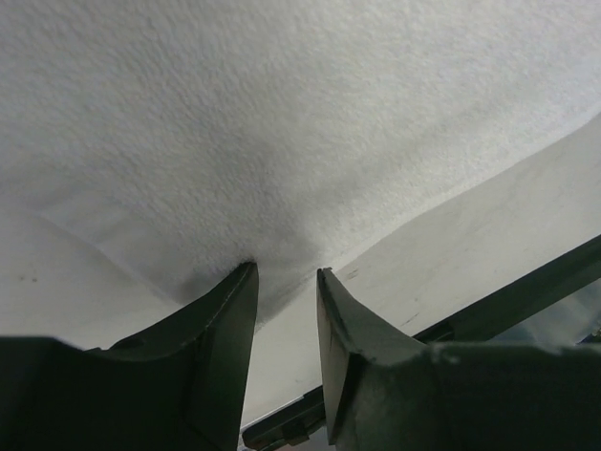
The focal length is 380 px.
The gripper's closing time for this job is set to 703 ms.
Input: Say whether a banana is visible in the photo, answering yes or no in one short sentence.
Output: No, there is no banana in view.
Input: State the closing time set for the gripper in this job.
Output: 703 ms
Input: Of the towel at [282, 123] and pixel [444, 291], which has the smaller depth?
Output: The towel at [282, 123].
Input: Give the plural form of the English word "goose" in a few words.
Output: The plural is "geese".
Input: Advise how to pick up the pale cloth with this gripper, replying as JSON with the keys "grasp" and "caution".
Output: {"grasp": "pinch a fold or edge of the cloth between the two fingers", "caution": "lift slowly so the fabric does not slip or snag"}
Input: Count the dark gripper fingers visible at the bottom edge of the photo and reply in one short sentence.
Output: There are two dark gripper fingers.
Input: Which one is more distant from the lens: pixel [472, 305] or pixel [101, 287]?
Output: Pixel [472, 305] lies farther out.
